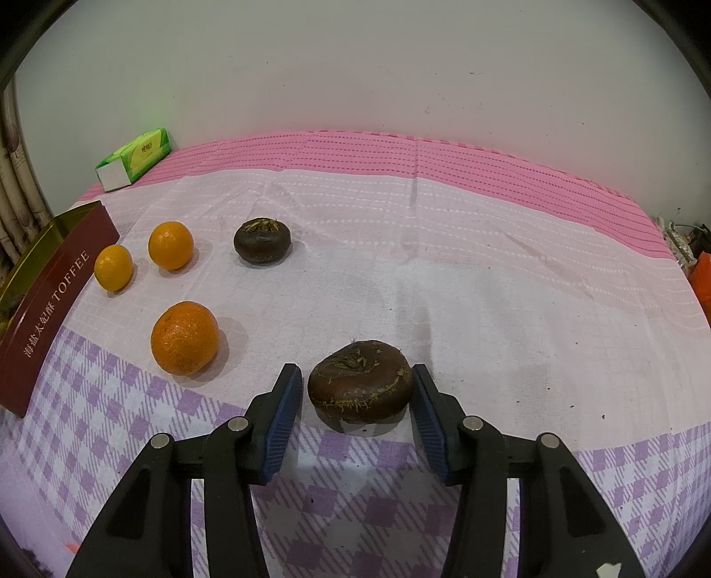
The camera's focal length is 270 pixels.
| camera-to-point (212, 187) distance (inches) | 10.0 |
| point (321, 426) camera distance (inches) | 4.3 |
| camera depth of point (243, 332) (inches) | 5.5 |
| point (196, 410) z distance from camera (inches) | 4.4 |
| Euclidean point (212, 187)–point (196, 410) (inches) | 9.6 |
